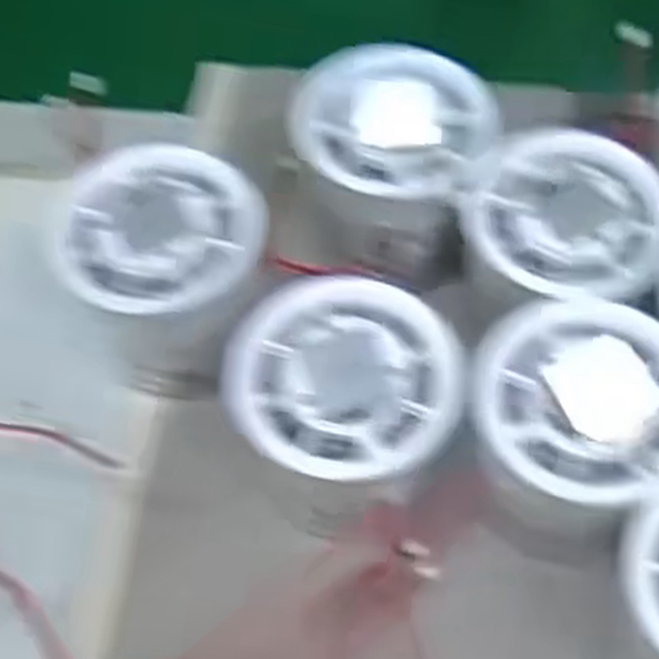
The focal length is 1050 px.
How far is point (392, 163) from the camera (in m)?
0.304
